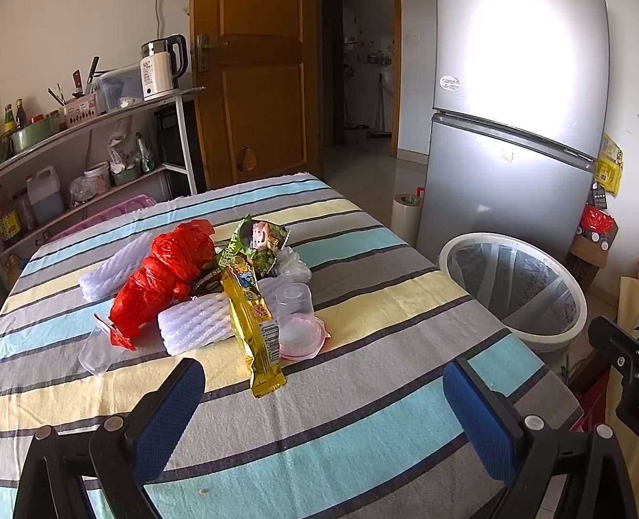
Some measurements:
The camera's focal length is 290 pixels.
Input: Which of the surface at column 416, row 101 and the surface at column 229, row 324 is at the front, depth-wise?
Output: The surface at column 229, row 324
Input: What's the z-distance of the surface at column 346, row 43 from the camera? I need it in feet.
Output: 8.9 ft
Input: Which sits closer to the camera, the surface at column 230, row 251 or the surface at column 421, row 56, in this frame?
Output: The surface at column 230, row 251
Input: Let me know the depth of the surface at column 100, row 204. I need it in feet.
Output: 3.4 ft
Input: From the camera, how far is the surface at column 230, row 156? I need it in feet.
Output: 4.2 ft
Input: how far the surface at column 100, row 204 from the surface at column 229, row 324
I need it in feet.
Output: 4.1 ft
